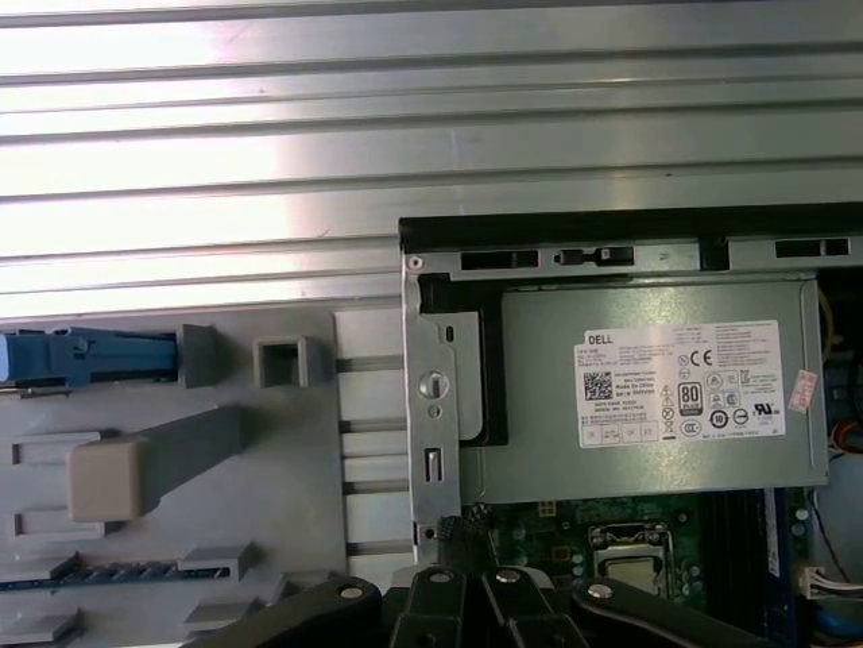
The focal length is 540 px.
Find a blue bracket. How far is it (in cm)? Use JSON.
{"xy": [58, 357], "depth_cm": 20.2}
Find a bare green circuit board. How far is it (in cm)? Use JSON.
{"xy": [549, 536], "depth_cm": 32.9}
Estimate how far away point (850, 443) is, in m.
0.31
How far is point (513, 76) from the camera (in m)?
0.35
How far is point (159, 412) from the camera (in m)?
0.34
